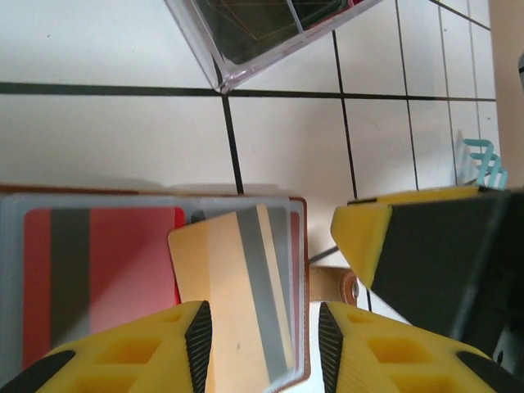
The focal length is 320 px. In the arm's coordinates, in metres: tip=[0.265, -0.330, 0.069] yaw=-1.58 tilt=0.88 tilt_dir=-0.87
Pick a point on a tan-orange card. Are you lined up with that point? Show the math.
Tan-orange card: pixel (238, 286)
Going straight down, the gripper lands at: (186, 290)
Offset right in the image ≈ 0.025 m
Offset up in the image ≈ -0.002 m
Image right, in the arm's axes = (cos(yaw), sin(yaw)) = (cos(-1.58), sin(-1.58)) = (-0.009, -1.000)
Image up, in the arm's axes = (-sin(yaw), cos(yaw)) = (1.000, -0.009)
Move = offset right · image right + offset up · image up = 0.025 · (-0.009, -1.000) + (-0.002) · (1.000, -0.009) = (-0.002, -0.025) m
Target = tip + move = (0.265, -0.330) + (-0.002, -0.025) = (0.263, -0.355) m
Distance to move = √((-0.002)² + (-0.025)²) = 0.025 m
Lined up (within 0.02 m)? 0.025 ≥ 0.02, so no
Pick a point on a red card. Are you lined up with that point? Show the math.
Red card: pixel (99, 271)
Going straight down, the gripper lands at: (186, 290)
Offset right in the image ≈ -0.032 m
Offset up in the image ≈ 0.011 m
Image right, in the arm's axes = (cos(yaw), sin(yaw)) = (cos(-1.58), sin(-1.58)) = (-0.009, -1.000)
Image up, in the arm's axes = (-sin(yaw), cos(yaw)) = (1.000, -0.009)
Move = offset right · image right + offset up · image up = -0.032 · (-0.009, -1.000) + 0.011 · (1.000, -0.009) = (0.011, 0.032) m
Target = tip + move = (0.265, -0.330) + (0.011, 0.032) = (0.276, -0.298) m
Distance to move = √(0.011² + 0.032²) = 0.034 m
Lined up (within 0.02 m)? 0.034 ≥ 0.02, so no
